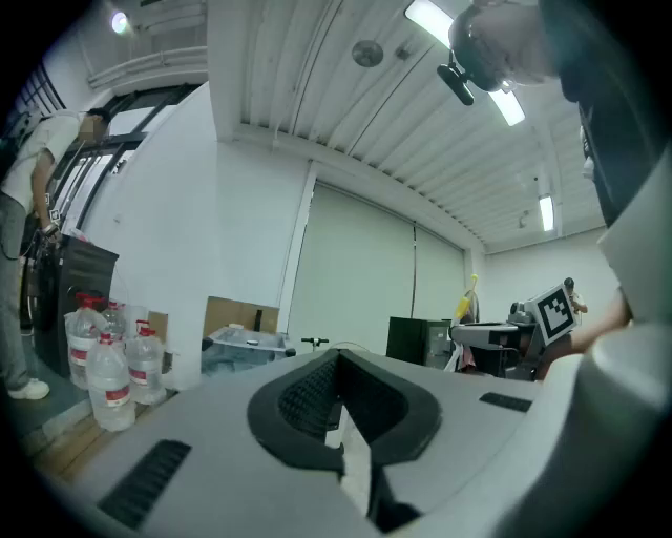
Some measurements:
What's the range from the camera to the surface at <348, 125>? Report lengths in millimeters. It's roughly 1416 mm from the lens.
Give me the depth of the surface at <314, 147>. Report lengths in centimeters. The surface at <314, 147> sits about 163.8 cm away.
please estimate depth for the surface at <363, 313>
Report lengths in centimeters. 187.4 cm from the camera.
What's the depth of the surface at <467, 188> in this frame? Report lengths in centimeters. Approximately 193.5 cm.
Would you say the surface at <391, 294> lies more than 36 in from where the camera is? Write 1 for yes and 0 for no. 1
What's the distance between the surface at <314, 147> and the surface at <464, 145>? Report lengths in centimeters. Close to 182.9 cm.
